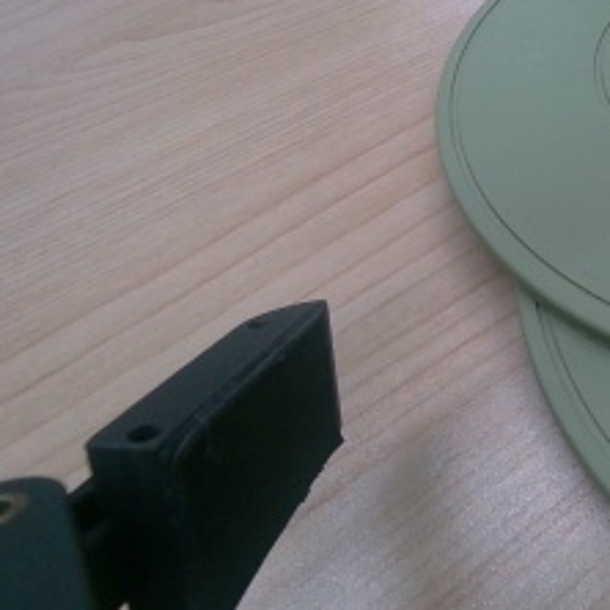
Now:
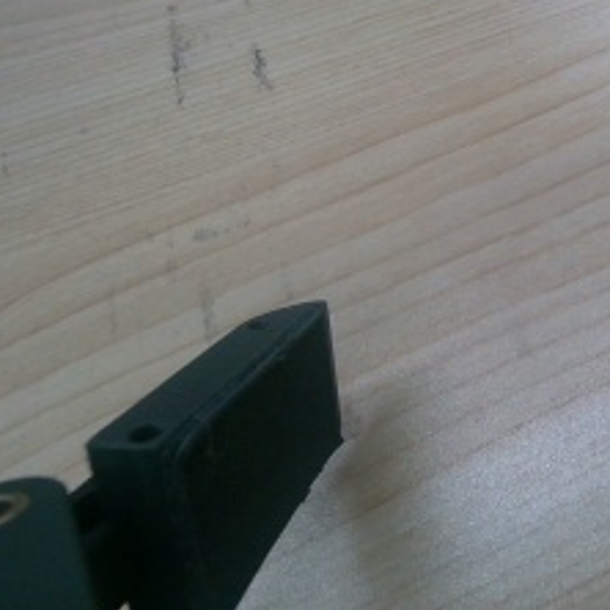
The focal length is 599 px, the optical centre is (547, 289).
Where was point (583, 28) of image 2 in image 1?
[266, 180]
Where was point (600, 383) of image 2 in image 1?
hidden
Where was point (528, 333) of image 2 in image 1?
hidden
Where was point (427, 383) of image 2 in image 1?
hidden
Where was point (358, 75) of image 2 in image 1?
[47, 261]
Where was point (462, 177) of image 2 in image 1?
[137, 355]
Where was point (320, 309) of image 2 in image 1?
on the gripper
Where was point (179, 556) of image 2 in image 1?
on the gripper
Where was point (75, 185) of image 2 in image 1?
out of view
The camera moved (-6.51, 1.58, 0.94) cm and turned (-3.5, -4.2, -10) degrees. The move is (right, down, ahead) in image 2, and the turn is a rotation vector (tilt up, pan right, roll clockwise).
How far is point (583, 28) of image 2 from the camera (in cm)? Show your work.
In image 1: (266, 180)
Lens distortion: small
Corrected for the turn = (266, 180) rotated by (3.5, 4.2, 10) degrees = (340, 103)
Parallax in x = 340 - 583 = -243 px
Pixels from centre = 340 - 547 = -207 px
Depth = (focal length * move right - pixels from centre * move ahead) / parallax = (599 * (-6.51) - (-207) * 0.94) / (-243) = (-3899.49 - (-194.58)) / (-243) = -3704.91 / (-243) = 15.2 cm
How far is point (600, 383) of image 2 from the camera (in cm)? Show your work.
In image 1: hidden, so can't triangulate
Depth by eye ~ 10.9 cm
